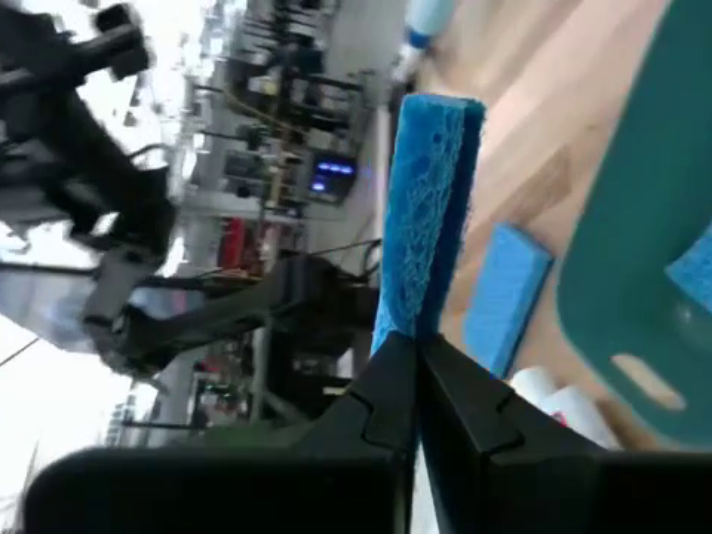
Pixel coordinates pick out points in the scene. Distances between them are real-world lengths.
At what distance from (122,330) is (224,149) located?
5.058 metres

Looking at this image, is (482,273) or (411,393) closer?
(411,393)

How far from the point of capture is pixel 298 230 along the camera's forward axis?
20.486ft

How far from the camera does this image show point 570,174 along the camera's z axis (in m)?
0.314

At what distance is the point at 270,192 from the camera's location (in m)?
5.724

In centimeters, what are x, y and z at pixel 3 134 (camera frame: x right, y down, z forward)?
(-23.7, -8.9, 33.1)

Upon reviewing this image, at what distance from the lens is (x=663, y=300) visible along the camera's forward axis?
20.8 centimetres

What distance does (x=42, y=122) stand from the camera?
1.079 feet

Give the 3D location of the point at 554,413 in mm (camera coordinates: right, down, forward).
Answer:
(106, 78, 254)

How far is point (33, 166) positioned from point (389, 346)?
401 millimetres

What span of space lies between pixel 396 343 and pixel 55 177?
38.0cm

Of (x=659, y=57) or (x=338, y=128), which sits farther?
(x=338, y=128)

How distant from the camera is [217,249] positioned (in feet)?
19.614

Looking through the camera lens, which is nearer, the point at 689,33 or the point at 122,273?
the point at 689,33

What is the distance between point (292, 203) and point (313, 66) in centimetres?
159.5

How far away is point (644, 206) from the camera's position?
19.9cm

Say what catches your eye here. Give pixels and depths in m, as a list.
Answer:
- small blue sponge (424, 208): 0.094 m

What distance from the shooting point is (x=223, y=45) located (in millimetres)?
4612
